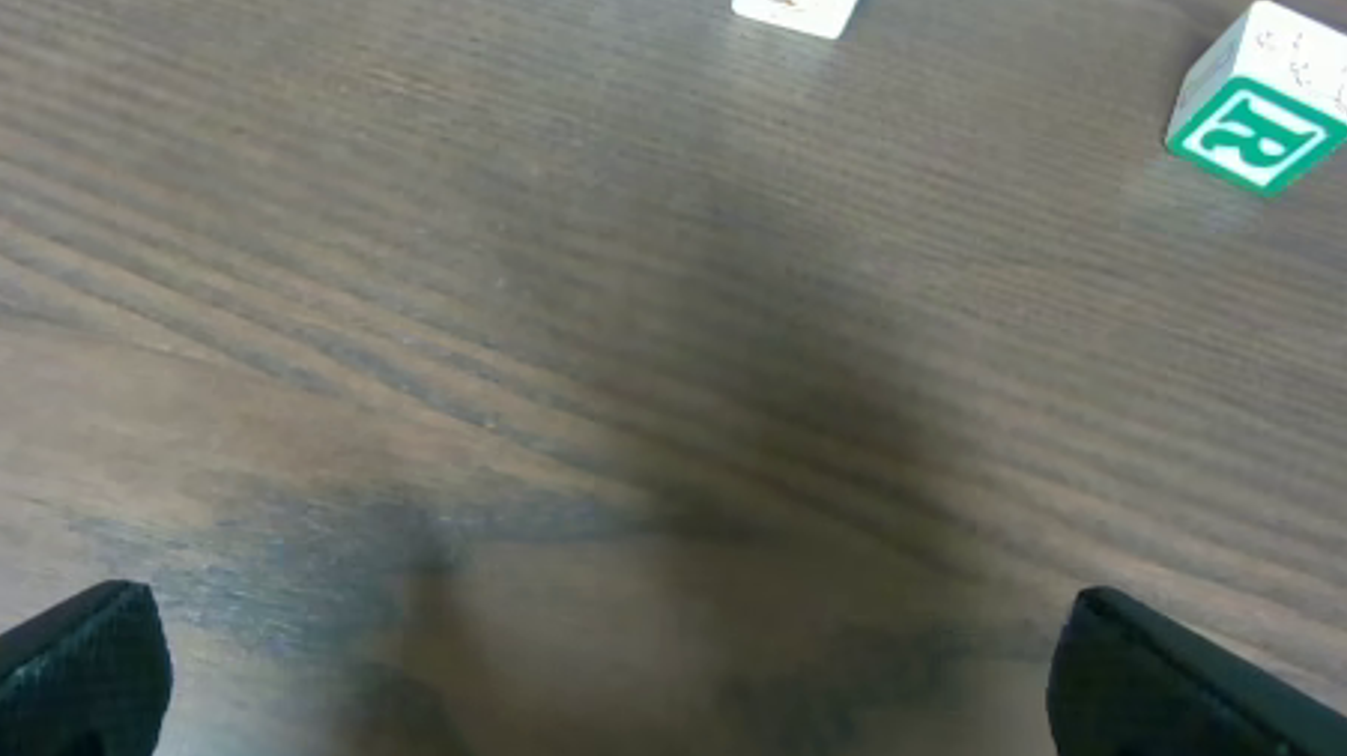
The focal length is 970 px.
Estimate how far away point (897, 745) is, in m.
0.174
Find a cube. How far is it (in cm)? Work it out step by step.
Pixel: (1267, 109)
Endpoints: (1231, 181), (1311, 21)
Apparent span = √((1311 − 1231)² + (181 − 21)²) = 179 px
Real span ≈ 4.2 cm
Distance = focal length × real span / apparent span = 970 × 4.2 / 179 = 22.8 cm
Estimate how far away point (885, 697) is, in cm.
17.8
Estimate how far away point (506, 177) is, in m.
0.221
